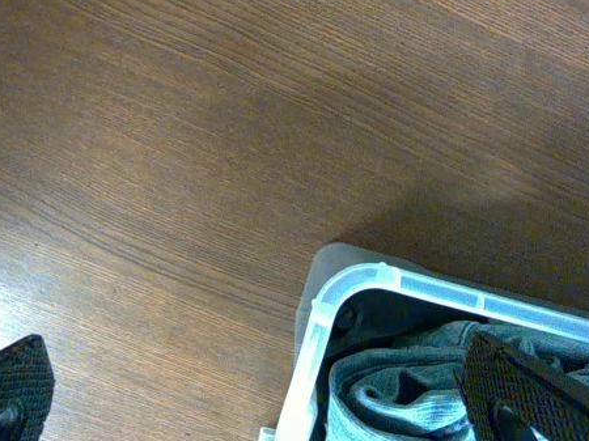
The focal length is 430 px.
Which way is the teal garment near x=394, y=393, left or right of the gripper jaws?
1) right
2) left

1) right

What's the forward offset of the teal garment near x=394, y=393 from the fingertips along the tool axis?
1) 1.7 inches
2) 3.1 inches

2) 3.1 inches

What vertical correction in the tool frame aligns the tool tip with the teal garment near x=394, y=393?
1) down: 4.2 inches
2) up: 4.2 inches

1) down: 4.2 inches

